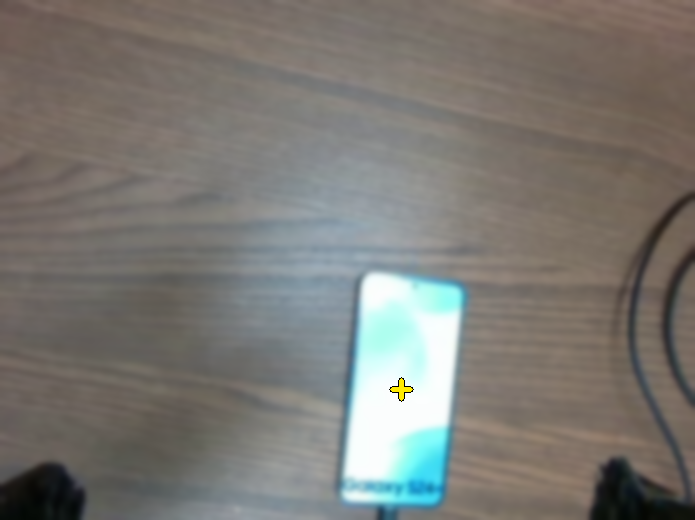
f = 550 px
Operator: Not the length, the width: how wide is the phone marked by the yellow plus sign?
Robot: 8 cm.
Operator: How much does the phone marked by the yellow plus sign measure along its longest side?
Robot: 16 cm.
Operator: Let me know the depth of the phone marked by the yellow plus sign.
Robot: 38 cm.
